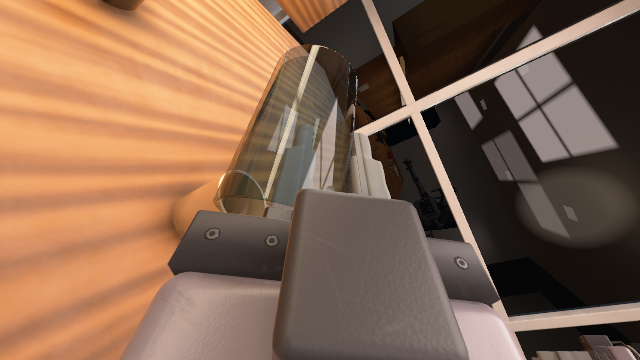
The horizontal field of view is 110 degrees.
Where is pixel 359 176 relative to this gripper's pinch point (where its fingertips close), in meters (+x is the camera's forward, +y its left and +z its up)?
(-0.042, -0.013, -0.022)

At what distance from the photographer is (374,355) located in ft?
0.109

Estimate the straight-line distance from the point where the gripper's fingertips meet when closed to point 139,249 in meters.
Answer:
0.262

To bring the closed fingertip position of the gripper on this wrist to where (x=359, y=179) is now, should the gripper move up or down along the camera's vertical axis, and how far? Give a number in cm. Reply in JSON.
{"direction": "down", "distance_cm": 2.3}

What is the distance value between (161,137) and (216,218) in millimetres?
343

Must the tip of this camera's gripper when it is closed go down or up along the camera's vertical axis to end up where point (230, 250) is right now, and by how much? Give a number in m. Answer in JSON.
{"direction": "down", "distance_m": 0.044}

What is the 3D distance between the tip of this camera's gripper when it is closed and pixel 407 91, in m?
1.614

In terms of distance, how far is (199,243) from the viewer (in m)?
0.064

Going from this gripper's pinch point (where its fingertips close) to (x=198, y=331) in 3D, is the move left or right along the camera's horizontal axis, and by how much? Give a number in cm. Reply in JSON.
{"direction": "left", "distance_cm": 3.3}

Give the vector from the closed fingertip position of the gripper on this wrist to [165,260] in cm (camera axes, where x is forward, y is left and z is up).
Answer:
(12.4, 20.0, -12.4)

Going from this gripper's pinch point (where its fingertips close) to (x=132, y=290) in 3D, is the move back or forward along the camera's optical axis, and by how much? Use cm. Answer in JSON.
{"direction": "forward", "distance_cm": 8.6}

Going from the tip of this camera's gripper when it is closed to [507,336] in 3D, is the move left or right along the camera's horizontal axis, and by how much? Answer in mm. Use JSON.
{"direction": "right", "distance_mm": 41}

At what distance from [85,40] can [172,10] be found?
235 millimetres

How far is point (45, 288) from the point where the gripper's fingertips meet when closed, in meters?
0.271

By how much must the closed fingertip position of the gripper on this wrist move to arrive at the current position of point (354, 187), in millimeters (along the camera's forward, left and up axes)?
(-46, -10, -27)

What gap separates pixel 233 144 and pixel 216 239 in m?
0.444

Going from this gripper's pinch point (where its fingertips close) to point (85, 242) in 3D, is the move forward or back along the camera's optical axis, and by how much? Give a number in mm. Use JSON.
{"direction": "forward", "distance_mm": 68}

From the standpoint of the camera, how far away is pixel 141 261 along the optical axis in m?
0.259

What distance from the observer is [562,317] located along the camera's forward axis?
4.382ft

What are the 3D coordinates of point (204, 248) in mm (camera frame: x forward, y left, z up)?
(64, 33, -19)
